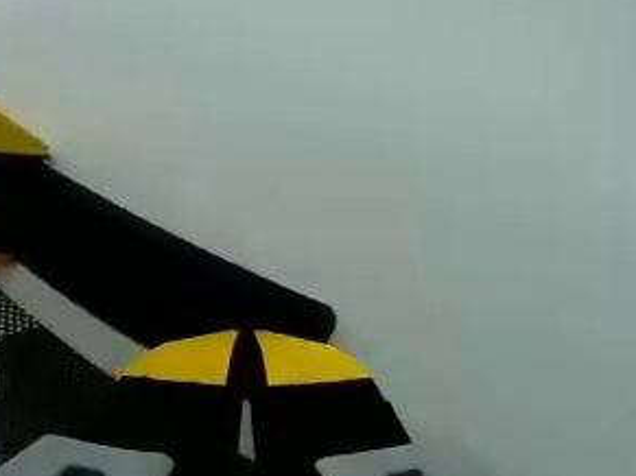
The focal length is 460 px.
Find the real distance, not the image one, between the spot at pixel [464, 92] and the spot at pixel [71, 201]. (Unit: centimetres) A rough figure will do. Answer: 14 cm
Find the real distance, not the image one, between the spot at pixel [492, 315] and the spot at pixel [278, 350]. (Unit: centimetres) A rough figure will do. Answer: 8 cm
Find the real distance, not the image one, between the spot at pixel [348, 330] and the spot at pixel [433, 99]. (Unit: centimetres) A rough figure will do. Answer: 8 cm
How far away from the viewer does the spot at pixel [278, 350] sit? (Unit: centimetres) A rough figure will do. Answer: 10 cm
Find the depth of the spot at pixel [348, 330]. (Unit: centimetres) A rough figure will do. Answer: 15 cm
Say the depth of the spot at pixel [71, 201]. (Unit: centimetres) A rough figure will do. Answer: 14 cm
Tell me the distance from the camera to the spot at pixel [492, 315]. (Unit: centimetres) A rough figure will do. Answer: 14 cm
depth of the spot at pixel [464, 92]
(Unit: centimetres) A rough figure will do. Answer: 15 cm
